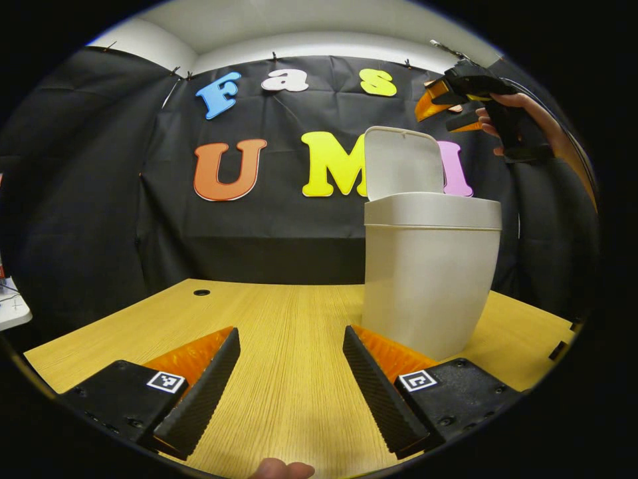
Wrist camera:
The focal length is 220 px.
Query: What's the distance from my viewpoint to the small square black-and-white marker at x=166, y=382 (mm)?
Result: around 52 millimetres
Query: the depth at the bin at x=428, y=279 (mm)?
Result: around 214 millimetres
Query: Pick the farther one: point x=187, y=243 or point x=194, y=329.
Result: point x=187, y=243
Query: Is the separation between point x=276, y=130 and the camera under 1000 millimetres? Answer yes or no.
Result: yes
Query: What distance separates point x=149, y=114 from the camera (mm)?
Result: around 545 millimetres
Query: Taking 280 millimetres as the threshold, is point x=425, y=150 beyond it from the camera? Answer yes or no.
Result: yes
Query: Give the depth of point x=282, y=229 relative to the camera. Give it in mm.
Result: around 706 millimetres
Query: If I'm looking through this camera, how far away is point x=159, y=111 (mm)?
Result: around 595 millimetres
